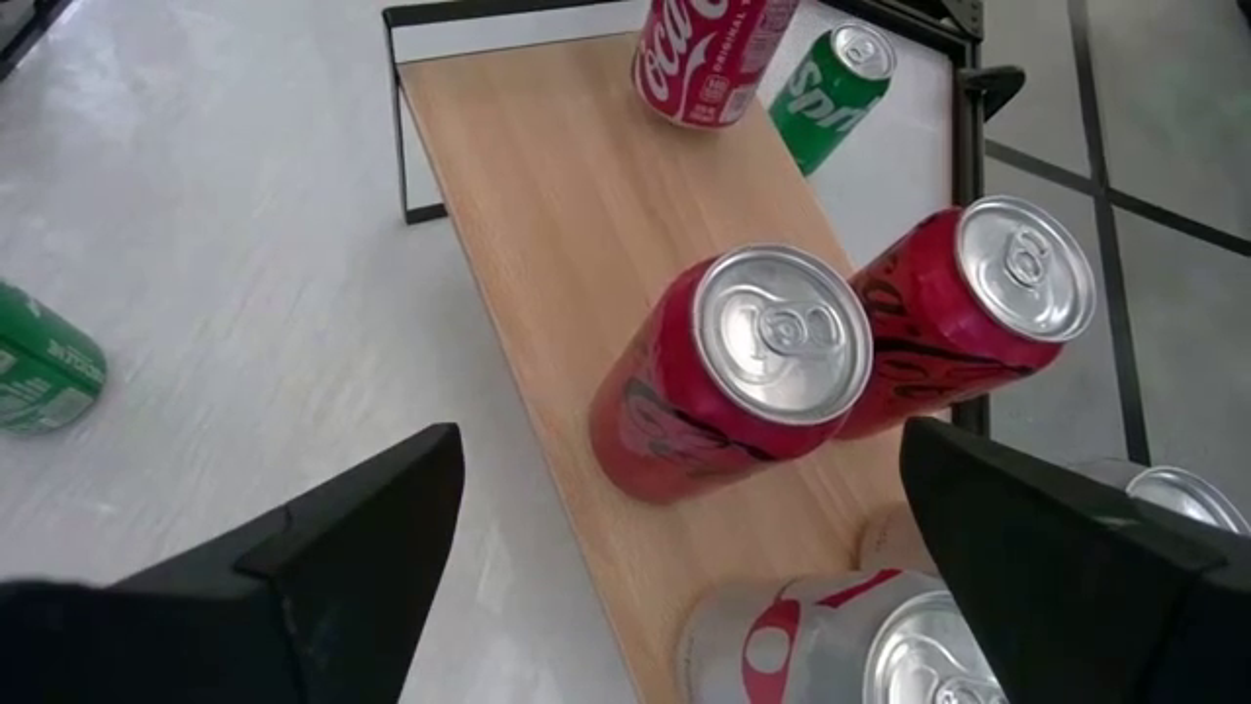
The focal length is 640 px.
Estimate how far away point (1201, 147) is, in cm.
210.1
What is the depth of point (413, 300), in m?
0.440
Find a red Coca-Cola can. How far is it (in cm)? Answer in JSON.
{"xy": [974, 294], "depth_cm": 20.3}
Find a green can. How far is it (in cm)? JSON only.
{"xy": [831, 94], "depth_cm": 46.2}
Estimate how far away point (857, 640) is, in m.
0.168
